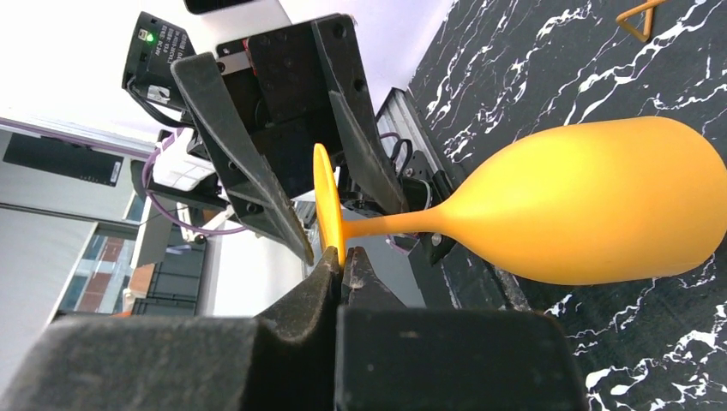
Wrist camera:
pixel (123, 279) z distance from camera: 256.3 cm.
pixel (407, 299) camera depth: 57.0 cm.
straight-line distance pixel (693, 85) to pixel (407, 299): 41.5 cm.
farther target (pixel (123, 192), pixel (609, 141)): Pixel (123, 192).
deeper of pixel (693, 85) and pixel (525, 92): Pixel (525, 92).
measured depth of pixel (363, 272): 11.0 cm.
